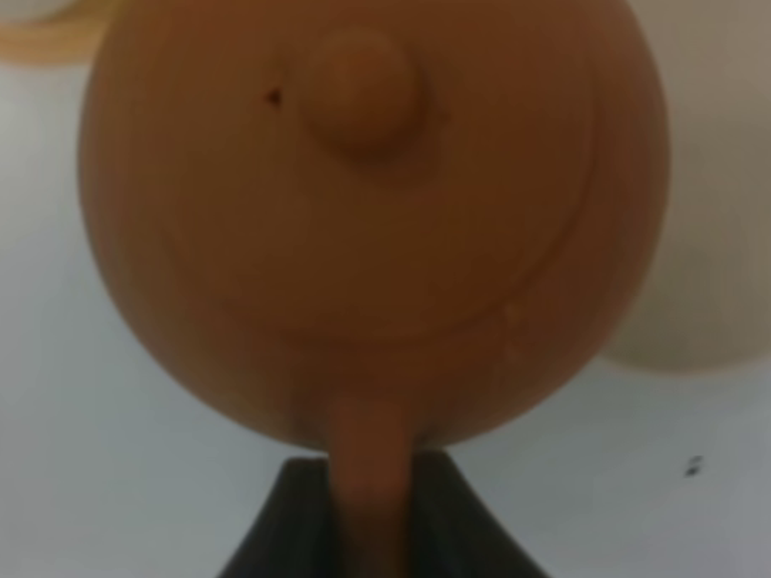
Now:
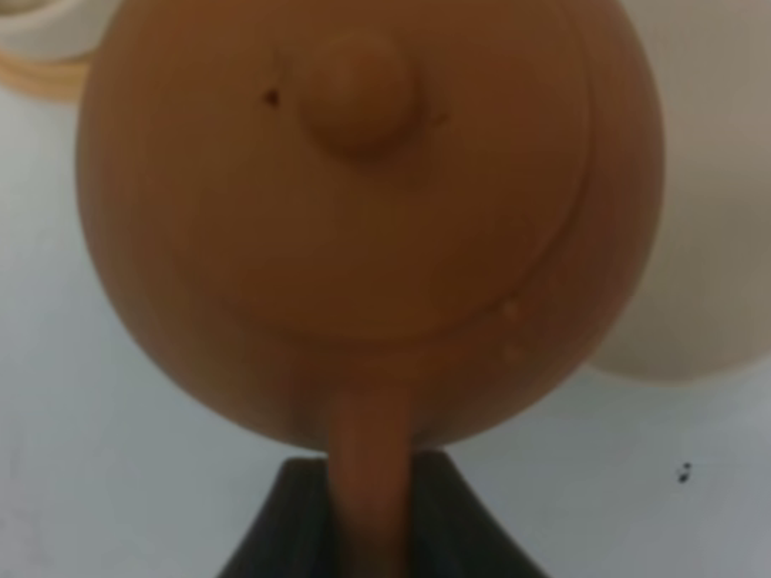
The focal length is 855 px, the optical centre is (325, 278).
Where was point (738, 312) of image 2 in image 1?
[759, 299]
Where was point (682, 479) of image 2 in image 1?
[690, 472]
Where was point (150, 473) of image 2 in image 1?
[128, 458]
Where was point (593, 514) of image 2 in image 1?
[593, 509]
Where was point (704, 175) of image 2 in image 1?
[728, 149]
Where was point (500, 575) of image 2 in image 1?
on the gripper
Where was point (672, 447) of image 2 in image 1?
[680, 441]
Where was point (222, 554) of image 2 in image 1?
[203, 541]
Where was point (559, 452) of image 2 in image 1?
[559, 443]
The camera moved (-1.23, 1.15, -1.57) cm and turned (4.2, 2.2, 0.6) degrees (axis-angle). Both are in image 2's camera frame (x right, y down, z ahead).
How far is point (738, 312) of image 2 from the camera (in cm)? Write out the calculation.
Match in image 1: (759, 299)
Lens distortion: small
Without the rotation = (759, 299) rotated by (-4.2, -2.2, -0.6) degrees = (721, 357)
Shift in y = 357 - 312 = 45 px
Pixels from centre = 357 - 278 = 79 px
Depth = (focal length * move down - pixels from centre * move ahead) / shift = (855 * 1.15 - 79 * (-1.57)) / 45 = (983.25 - (-124.03)) / 45 = 1107.28 / 45 = 24.6 cm
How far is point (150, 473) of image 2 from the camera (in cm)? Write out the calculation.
Match in image 1: (128, 458)
Lens distortion: small
Without the rotation = (128, 458) rotated by (-4.2, -2.2, -0.6) degrees = (91, 529)
Shift in x = 91 - 150 = -59 px
Pixels from centre = 91 - 325 = -234 px
Depth = (focal length * move right - pixels from centre * move ahead) / shift = (855 * (-1.23) - (-234) * (-1.57)) / (-59) = (-1051.65 - 367.38) / (-59) = -1419.03 / (-59) = 24.1 cm
